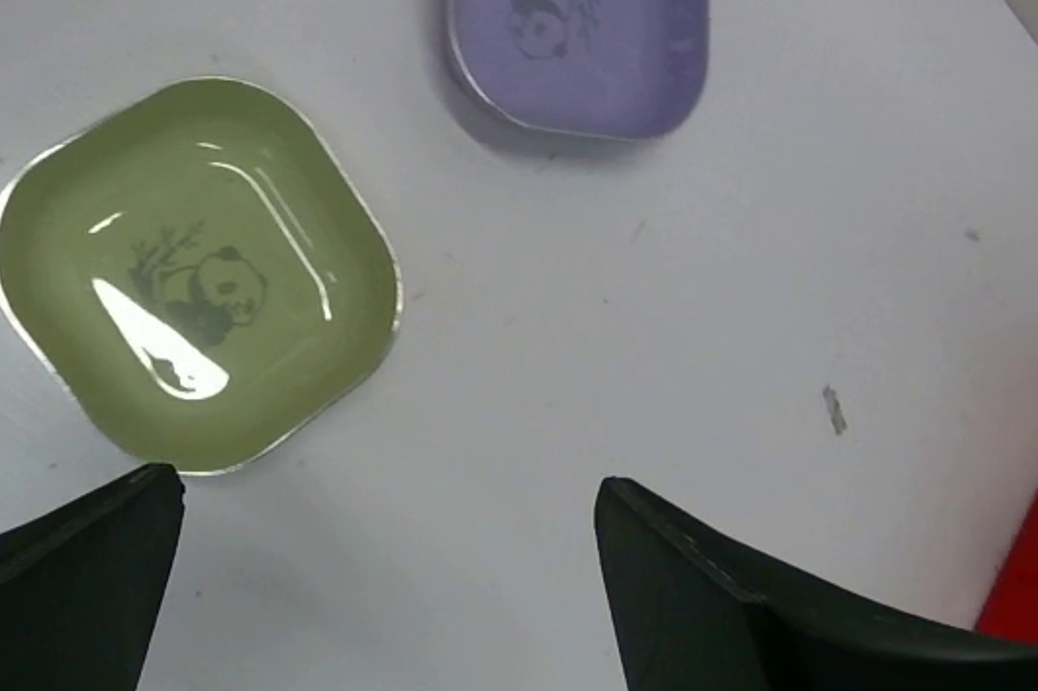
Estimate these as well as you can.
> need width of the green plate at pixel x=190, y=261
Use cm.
14.0 centimetres
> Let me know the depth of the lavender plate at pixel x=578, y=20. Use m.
0.399 metres
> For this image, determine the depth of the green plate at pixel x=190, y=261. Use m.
0.335 metres
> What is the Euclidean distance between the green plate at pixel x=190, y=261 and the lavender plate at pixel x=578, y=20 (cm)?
23.8 centimetres
